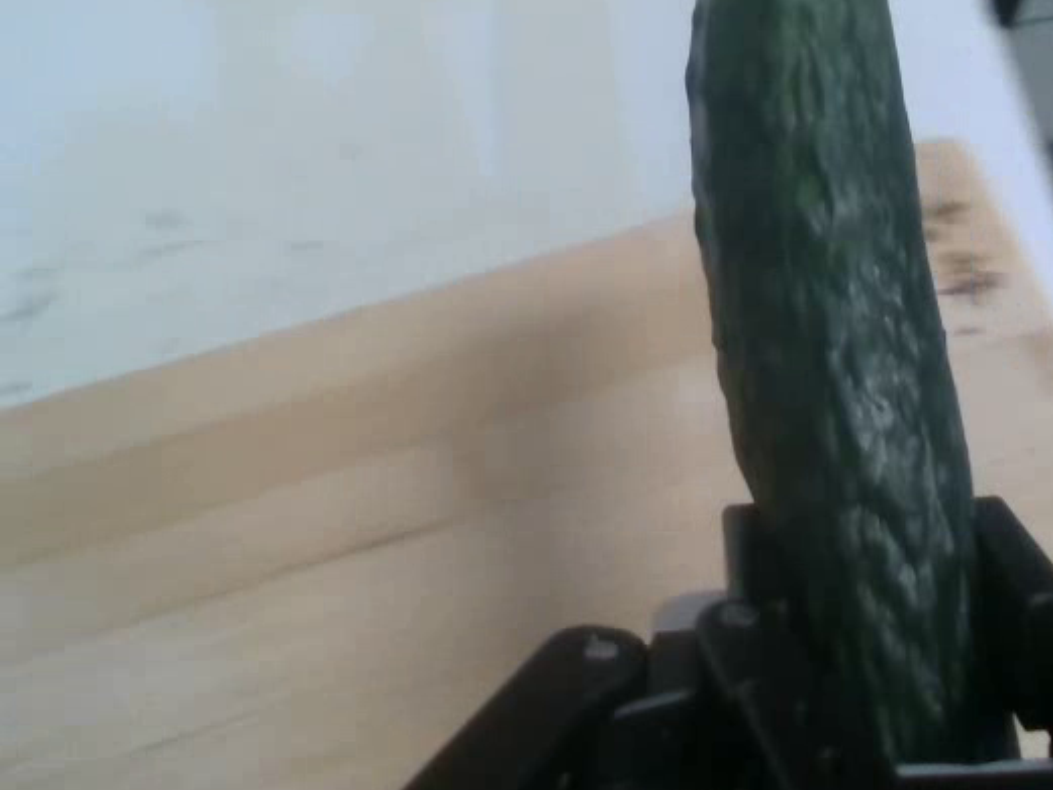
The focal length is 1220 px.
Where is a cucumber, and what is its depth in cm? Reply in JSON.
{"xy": [823, 304], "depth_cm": 15.1}
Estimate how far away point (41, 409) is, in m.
0.342
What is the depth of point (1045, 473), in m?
0.350
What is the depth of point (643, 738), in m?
0.129
